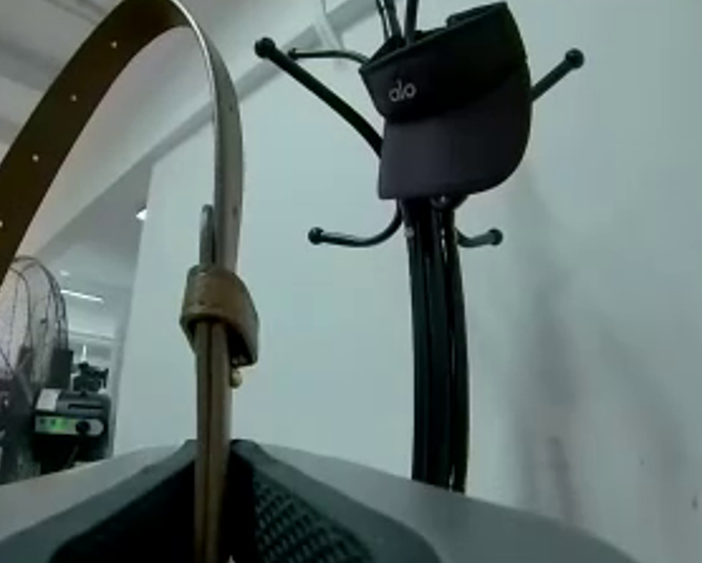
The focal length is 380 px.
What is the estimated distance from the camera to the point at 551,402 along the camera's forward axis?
56.9 centimetres

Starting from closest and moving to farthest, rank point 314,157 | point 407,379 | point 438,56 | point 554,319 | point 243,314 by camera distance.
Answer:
point 243,314
point 438,56
point 554,319
point 407,379
point 314,157

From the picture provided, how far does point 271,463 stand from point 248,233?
39.74 inches

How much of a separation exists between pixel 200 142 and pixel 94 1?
67.22 inches

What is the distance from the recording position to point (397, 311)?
744 millimetres

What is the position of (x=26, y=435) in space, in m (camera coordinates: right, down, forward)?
(-0.660, 0.359, 0.590)

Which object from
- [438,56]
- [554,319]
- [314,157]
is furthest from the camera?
[314,157]

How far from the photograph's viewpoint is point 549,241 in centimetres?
62.4

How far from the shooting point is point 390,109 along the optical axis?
0.324 m

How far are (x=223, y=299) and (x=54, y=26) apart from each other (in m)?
3.297

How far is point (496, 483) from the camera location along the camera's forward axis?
57.5 cm

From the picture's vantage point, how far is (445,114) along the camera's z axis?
30.2cm

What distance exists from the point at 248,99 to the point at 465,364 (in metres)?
1.198

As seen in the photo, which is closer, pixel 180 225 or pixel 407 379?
pixel 407 379

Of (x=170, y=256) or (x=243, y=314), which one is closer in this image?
(x=243, y=314)

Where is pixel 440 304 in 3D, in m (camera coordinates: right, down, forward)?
(0.087, 0.022, 0.386)

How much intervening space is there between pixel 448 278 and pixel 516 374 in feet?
0.998

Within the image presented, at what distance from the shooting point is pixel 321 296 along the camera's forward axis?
850mm

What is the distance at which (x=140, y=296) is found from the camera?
1358 mm

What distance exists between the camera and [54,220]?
2388 millimetres

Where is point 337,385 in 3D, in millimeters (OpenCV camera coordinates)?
(-22, 207, 772)

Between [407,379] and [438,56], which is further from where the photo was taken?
[407,379]

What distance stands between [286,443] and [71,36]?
10.324ft
